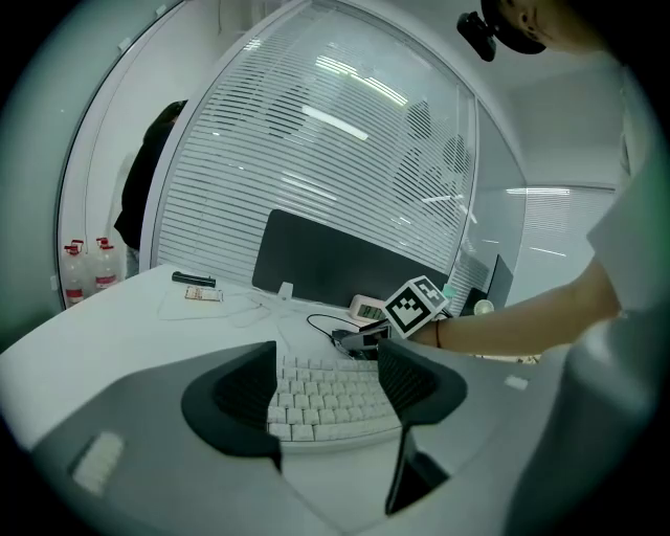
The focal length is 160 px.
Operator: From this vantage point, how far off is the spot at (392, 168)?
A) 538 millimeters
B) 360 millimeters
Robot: A)
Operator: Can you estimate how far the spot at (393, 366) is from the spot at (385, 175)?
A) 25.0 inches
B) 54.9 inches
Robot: A)
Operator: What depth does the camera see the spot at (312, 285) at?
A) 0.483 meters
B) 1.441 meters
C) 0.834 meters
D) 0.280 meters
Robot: A)
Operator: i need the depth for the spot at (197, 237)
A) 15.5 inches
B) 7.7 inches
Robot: A)
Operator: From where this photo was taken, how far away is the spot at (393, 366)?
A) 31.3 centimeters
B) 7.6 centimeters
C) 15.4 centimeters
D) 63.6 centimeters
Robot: B)
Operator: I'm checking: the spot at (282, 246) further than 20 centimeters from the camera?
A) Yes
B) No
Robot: A)
